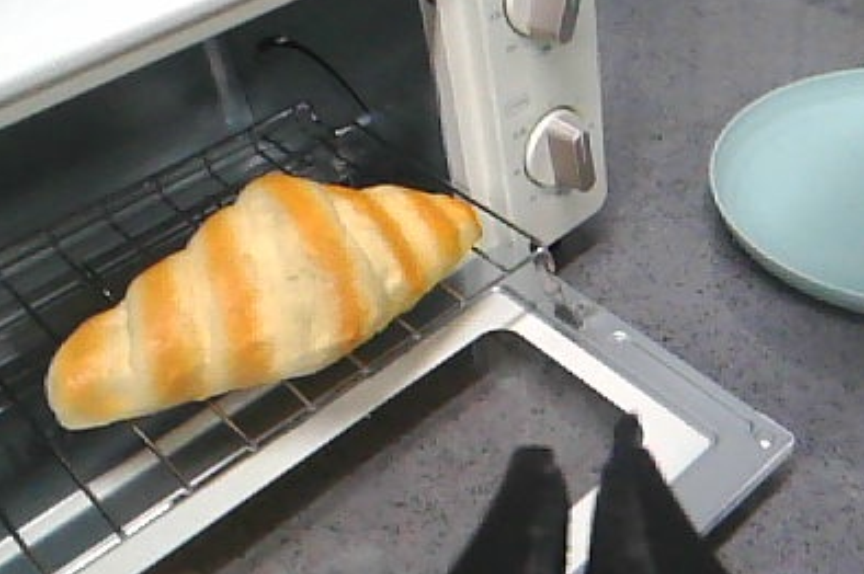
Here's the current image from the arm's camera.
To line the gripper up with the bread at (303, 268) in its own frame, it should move 89 mm to the left and 70 mm down.
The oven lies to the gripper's left.
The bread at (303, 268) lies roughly 261 mm from the fingertips.
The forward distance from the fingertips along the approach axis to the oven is 229 mm.
